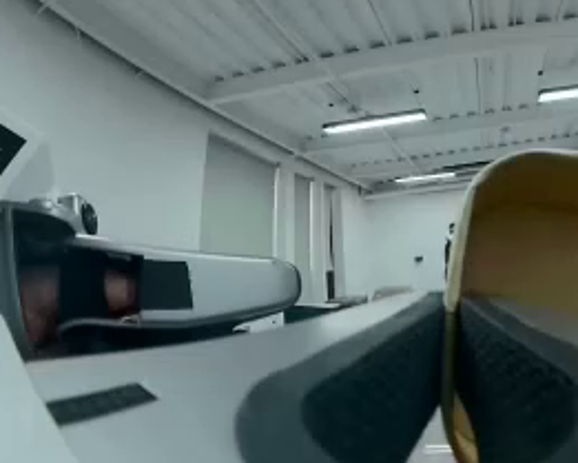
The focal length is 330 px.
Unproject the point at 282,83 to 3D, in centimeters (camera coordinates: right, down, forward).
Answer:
(-13.0, -130.6, 297.8)

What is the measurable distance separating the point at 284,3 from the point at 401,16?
0.88 metres

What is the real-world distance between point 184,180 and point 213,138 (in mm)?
803

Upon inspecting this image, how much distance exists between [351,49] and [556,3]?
1.79 metres

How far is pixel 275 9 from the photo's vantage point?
7.283 ft

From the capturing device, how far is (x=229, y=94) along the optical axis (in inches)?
130.47

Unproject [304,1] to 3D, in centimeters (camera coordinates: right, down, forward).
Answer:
(-1.8, -157.3, 208.2)

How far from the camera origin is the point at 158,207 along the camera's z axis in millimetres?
3418

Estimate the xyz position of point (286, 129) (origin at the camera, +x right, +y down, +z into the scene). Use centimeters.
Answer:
(-8.2, -135.2, 463.0)

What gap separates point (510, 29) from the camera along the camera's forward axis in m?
1.87

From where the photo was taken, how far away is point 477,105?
11.181 feet

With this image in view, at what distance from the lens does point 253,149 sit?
452.8cm

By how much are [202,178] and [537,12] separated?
3.59 m

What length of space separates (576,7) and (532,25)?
0.40 meters

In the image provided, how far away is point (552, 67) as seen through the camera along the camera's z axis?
2326 mm

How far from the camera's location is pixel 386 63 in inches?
96.28

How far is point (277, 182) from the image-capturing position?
5.11 meters

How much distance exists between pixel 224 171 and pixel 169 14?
2149 millimetres
